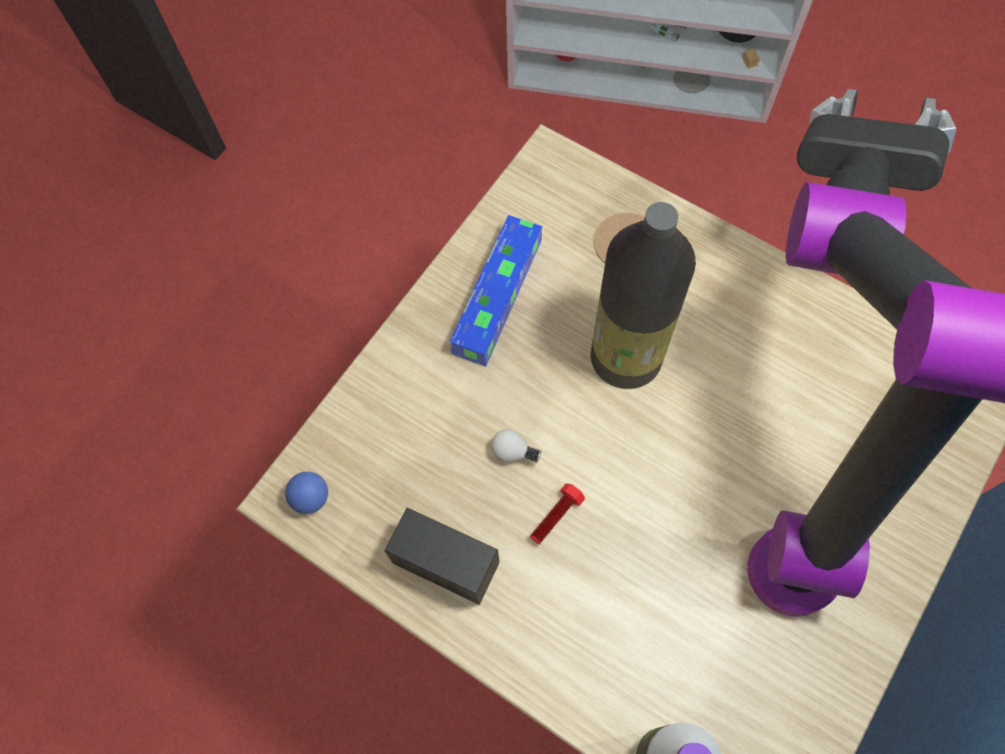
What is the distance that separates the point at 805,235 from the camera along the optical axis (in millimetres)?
766

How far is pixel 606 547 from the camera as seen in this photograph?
1026mm

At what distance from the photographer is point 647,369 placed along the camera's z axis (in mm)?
1052

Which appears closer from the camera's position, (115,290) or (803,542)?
(803,542)

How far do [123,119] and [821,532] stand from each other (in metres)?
2.136

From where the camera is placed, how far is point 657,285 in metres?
0.874

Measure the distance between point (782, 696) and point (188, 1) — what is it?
93.17 inches

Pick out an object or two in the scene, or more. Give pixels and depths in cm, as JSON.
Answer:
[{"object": "ball", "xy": [306, 493], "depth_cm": 101.0}, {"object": "bolt", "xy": [558, 512], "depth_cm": 102.4}]

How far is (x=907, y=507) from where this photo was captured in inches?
40.78

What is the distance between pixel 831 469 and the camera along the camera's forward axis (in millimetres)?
1055

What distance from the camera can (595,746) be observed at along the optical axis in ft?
3.105

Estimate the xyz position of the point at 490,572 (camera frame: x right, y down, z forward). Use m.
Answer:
(-0.013, 0.208, 0.975)

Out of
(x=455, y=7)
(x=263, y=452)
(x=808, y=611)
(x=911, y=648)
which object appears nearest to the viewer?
(x=808, y=611)

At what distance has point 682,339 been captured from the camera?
3.682ft

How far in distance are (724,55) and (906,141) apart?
1.447 meters

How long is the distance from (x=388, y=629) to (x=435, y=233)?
3.053ft

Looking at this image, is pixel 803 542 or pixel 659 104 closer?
pixel 803 542

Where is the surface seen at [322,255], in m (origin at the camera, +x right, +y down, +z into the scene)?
(-0.432, -0.290, 2.190)
